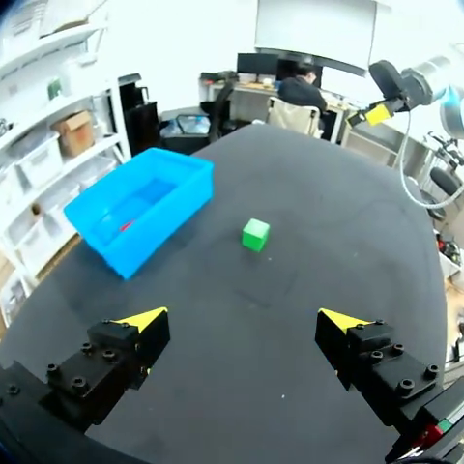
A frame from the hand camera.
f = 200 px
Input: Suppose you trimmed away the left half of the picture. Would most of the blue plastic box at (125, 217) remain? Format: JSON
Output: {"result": "no"}
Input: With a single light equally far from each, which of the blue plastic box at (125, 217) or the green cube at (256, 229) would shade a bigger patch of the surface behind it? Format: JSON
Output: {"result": "the blue plastic box"}
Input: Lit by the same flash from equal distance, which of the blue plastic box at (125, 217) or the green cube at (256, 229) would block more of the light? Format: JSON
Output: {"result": "the blue plastic box"}
